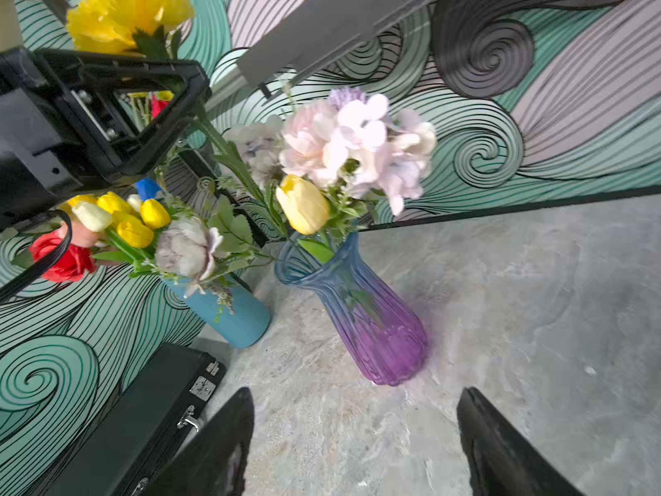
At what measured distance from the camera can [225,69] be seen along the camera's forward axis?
0.58 meters

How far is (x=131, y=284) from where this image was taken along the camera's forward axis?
27.66 inches

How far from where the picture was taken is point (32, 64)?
0.494 feet

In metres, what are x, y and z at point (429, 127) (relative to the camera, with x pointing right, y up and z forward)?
(0.074, 0.083, 0.199)

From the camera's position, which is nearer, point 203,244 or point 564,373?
point 203,244

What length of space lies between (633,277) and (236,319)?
623 mm

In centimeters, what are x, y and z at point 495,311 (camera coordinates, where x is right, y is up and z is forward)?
(23.3, -8.3, 37.4)

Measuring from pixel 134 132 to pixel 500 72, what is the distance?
45.7 centimetres

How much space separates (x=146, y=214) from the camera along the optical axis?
17.59 inches

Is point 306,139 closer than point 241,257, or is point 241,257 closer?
point 306,139

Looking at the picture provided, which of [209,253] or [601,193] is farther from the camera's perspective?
[601,193]

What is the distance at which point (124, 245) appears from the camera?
0.46 m

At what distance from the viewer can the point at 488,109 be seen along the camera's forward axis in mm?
424

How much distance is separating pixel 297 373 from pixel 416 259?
0.29 meters

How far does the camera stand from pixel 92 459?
0.51 metres

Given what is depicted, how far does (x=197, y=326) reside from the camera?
813 mm

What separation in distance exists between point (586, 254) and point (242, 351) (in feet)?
2.05

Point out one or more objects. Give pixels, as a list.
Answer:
- glass vase (376, 326)
